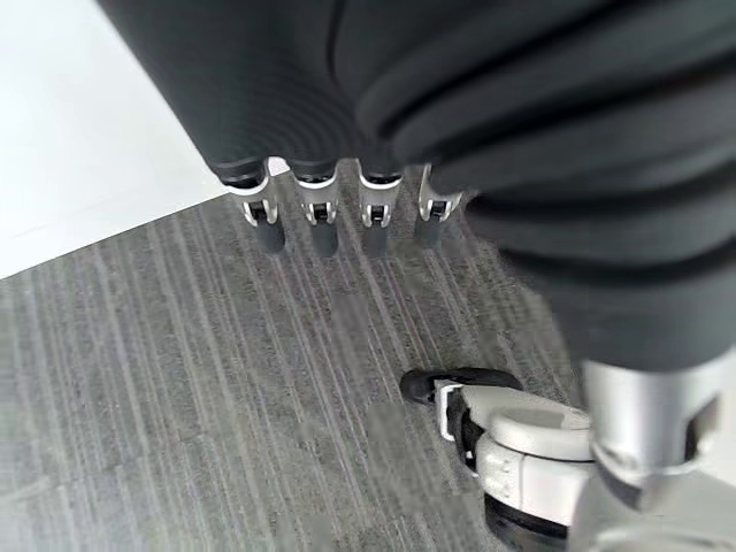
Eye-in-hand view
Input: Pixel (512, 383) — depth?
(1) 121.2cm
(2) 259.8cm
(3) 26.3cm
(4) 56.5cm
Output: (4)
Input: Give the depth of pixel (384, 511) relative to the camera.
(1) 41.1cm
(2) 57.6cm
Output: (2)
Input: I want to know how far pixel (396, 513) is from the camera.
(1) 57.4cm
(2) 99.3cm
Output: (1)
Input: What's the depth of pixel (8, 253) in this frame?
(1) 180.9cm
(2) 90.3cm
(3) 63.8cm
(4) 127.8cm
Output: (3)
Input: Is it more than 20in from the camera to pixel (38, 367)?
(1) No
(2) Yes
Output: (2)
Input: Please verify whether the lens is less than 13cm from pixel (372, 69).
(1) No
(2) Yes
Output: (2)
